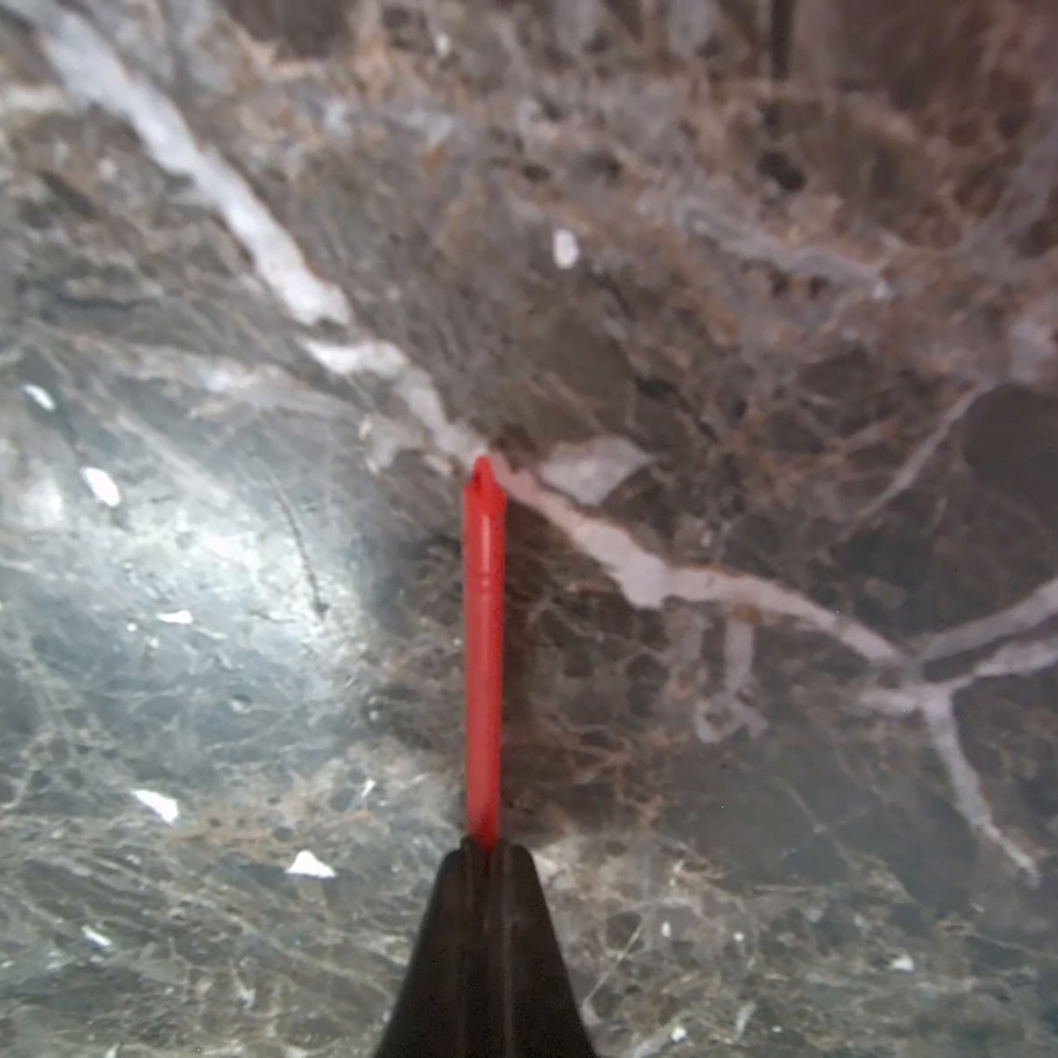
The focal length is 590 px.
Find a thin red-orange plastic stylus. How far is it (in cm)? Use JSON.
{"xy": [481, 497], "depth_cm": 7.6}
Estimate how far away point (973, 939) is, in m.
0.107
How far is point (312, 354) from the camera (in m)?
0.073
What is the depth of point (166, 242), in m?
0.069
